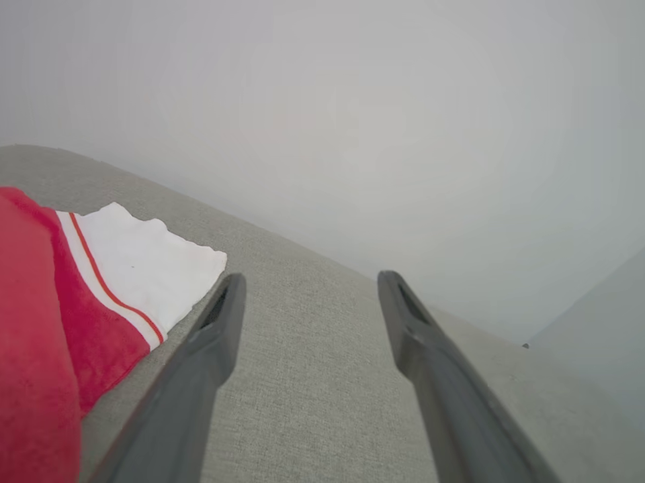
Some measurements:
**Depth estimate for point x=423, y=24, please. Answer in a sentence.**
It's 0.404 metres away.

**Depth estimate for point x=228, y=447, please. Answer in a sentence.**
It's 0.215 metres away.

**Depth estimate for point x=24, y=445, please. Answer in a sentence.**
It's 0.137 metres away.

